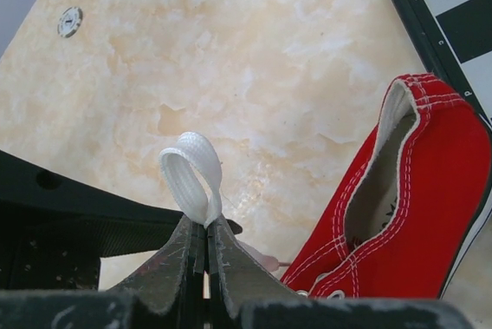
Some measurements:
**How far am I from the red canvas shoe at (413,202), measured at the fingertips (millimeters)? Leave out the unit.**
91

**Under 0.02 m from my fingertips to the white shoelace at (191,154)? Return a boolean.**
False

